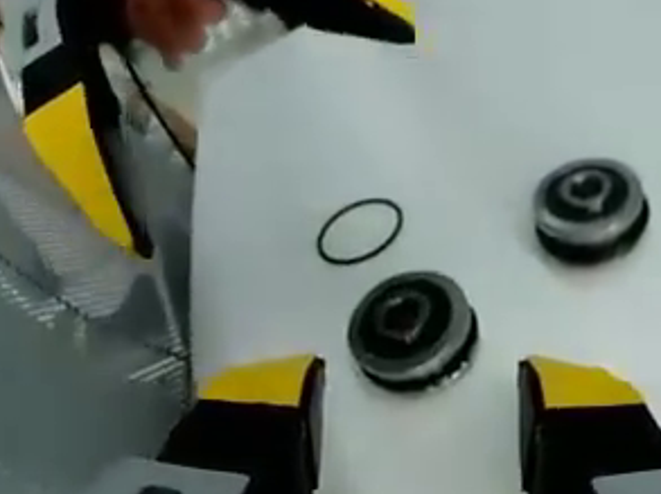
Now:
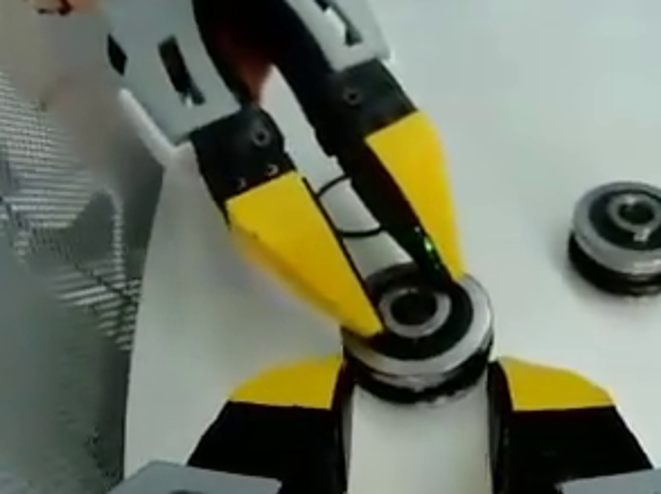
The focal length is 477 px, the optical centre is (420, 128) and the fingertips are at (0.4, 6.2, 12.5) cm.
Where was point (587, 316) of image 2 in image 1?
[559, 287]
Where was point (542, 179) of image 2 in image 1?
[509, 163]
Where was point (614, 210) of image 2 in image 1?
[566, 191]
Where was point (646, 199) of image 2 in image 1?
[594, 173]
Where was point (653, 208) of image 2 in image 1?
[601, 180]
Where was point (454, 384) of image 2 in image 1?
[446, 371]
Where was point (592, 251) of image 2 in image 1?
[551, 231]
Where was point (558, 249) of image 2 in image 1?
[525, 230]
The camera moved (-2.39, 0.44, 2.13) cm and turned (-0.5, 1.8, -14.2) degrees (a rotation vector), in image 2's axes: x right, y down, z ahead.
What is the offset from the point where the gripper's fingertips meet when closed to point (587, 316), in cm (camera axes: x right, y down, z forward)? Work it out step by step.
Match in image 1: (559, 287)
Lens distortion: too large to triangulate
Estimated depth ≈ 13.4 cm
Right of the camera ≈ 5.2 cm
Down from the camera ≈ 5.9 cm
Offset = (right, down, depth) - fingertips = (5.2, 5.9, 13.4) - (0.4, 6.2, 12.5) = (4.8, -0.3, 0.9) cm
Between the fingers? maybe
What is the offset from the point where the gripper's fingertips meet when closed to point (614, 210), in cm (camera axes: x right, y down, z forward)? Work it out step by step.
Match in image 1: (566, 191)
Lens distortion: too large to triangulate
Estimated depth ≈ 14.4 cm
Right of the camera ≈ 6.3 cm
Down from the camera ≈ 2.7 cm
Offset = (right, down, depth) - fingertips = (6.3, 2.7, 14.4) - (0.4, 6.2, 12.5) = (5.9, -3.5, 1.9) cm
Between the fingers? no
